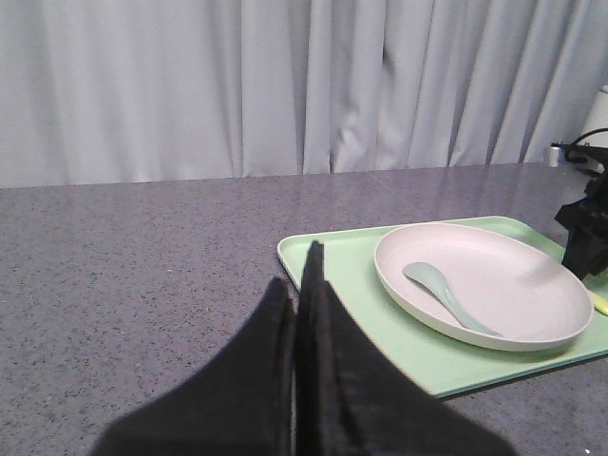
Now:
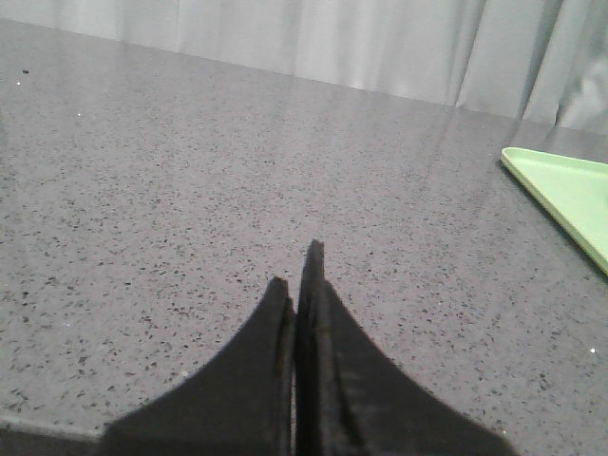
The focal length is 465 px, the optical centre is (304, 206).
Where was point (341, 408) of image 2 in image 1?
on the gripper
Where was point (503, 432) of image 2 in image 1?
out of view
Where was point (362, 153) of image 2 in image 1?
[145, 298]
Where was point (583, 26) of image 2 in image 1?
[330, 89]
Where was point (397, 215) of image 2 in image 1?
hidden
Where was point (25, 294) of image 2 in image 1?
out of view
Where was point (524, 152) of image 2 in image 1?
[299, 237]
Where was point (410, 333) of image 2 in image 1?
out of view
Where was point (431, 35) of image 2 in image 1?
[201, 121]
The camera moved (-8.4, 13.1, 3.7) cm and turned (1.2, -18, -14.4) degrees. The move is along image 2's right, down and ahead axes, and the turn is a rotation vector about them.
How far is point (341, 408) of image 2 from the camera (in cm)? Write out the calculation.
In image 1: it moves with the camera, so can't triangulate
Estimated depth ≈ 6.8 cm
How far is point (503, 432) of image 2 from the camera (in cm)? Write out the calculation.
In image 1: out of view, so can't triangulate
Estimated depth ≈ 18.5 cm
